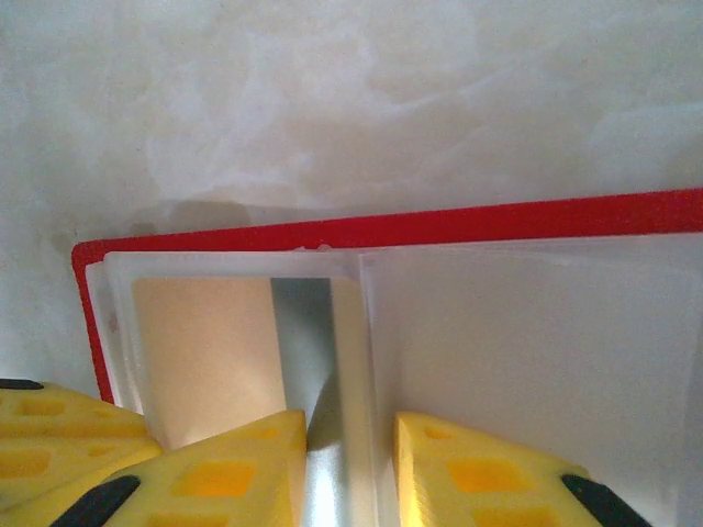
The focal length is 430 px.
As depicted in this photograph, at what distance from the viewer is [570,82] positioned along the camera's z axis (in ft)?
0.23

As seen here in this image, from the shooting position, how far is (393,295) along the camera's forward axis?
0.09 meters

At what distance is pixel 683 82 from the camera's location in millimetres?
63

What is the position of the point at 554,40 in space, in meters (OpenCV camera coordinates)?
(0.032, -0.037, 0.068)

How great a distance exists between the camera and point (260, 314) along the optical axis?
0.323 feet

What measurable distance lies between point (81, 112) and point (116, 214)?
2.8 centimetres

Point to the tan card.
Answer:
[203, 342]

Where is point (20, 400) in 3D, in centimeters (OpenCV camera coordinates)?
(-8.2, 3.3, 10.5)

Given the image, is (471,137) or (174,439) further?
(174,439)

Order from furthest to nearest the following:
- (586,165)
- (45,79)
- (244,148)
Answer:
(45,79), (244,148), (586,165)

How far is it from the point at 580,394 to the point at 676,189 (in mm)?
38

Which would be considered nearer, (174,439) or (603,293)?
(603,293)

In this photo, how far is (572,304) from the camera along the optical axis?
0.07 m

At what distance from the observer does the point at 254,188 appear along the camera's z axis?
0.10 metres

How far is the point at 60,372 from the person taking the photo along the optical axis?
0.476 ft

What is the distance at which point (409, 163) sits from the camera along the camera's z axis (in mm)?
82

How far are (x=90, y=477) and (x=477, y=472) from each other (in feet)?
0.24

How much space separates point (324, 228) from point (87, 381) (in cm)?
10.5
